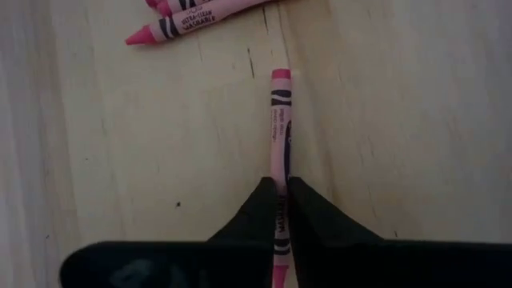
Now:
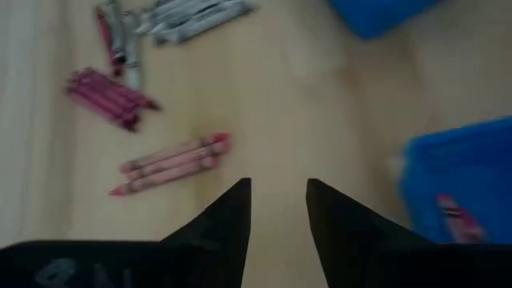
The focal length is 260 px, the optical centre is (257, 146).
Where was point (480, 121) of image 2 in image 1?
out of view
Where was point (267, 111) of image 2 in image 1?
out of view
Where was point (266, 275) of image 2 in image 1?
[422, 158]
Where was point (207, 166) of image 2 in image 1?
out of view
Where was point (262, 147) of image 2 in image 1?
out of view
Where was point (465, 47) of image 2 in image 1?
out of view
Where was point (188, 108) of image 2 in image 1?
out of view
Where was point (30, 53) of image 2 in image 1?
out of view
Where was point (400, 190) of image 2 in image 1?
out of view
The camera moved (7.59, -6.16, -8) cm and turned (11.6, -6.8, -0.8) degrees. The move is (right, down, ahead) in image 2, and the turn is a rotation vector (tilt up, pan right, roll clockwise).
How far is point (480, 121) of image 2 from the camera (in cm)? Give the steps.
In image 1: out of view, so can't triangulate
Depth by eye ≈ 17.6 cm
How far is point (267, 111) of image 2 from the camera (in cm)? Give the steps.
In image 1: out of view, so can't triangulate
Depth by eye ≈ 20.7 cm
